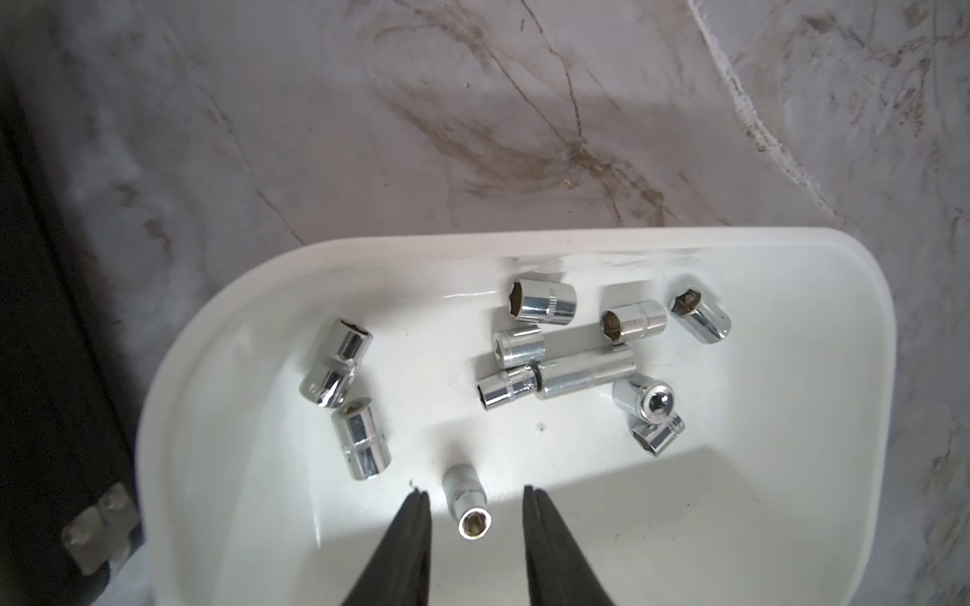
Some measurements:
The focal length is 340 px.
how far the small socket at <469, 504> from gripper fingers
A: 2.1 cm
B: 1.0 cm
C: 4.3 cm
D: 0.5 cm
C: 4.3 cm
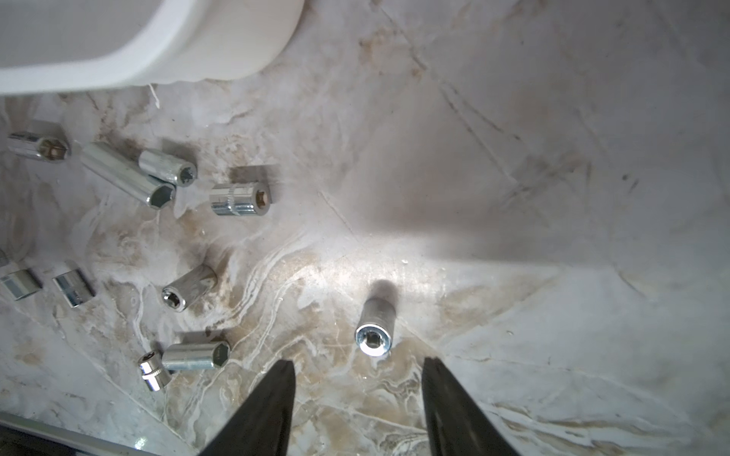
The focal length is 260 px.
how far the upright socket at <373, 328> from gripper fingers
A: 2.3 cm
B: 1.5 cm
C: 3.4 cm
D: 5.1 cm
C: 3.4 cm
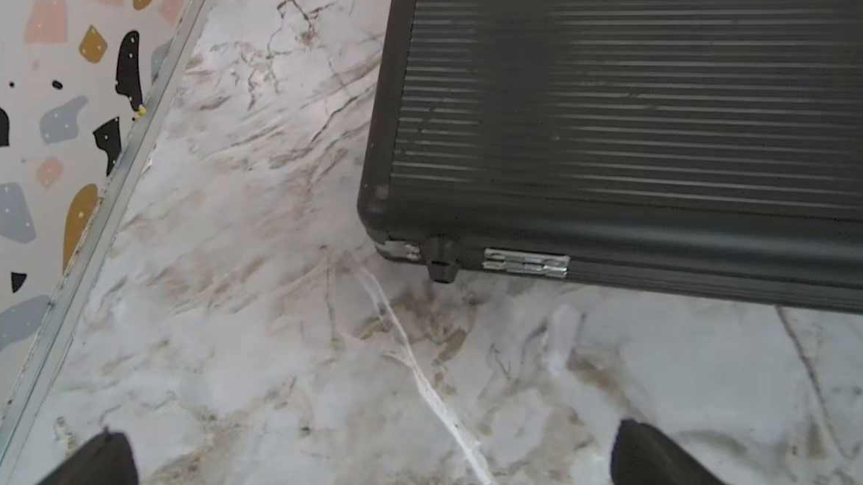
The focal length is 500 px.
how far the black ribbed case at <748, 56> from gripper fingers
A: 4.1 cm
B: 19.8 cm
C: 9.1 cm
D: 43.3 cm
B: 19.8 cm
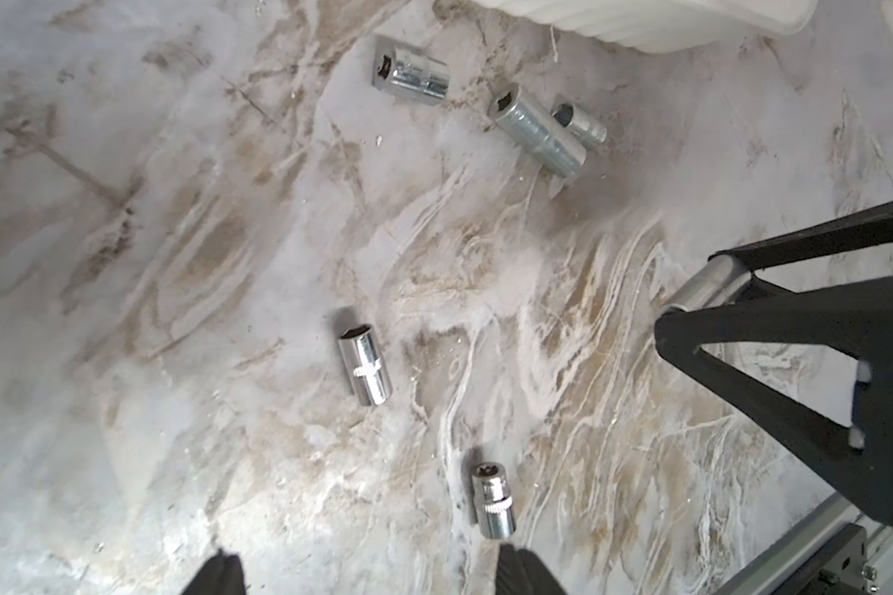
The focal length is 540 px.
how far the stubby socket at <412, 74> from gripper fingers
A: 10.1 cm
B: 6.7 cm
C: 15.4 cm
C: 15.4 cm
